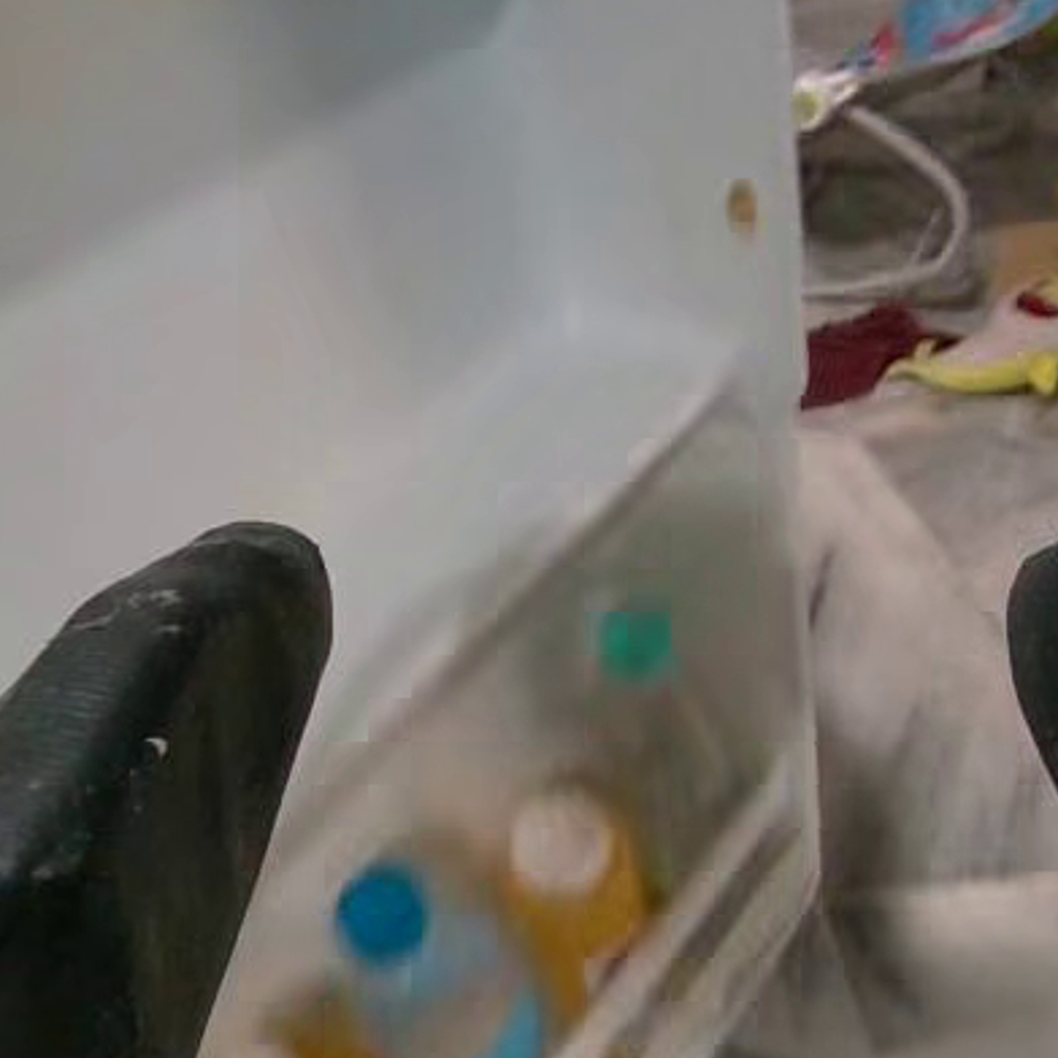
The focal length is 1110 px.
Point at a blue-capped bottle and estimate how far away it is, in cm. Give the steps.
Location: (442, 991)
Edge pixels: (370, 1034), (519, 952)
Apparent size = √((519 - 370)² + (1034 - 952)²) = 170 px
Real size ≈ 6.4 cm
Distance = focal length × real size / apparent size = 1110 × 6.4 / 170 = 41.8 cm
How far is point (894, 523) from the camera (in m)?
1.122
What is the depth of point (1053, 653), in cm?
9.5
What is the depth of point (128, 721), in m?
0.063
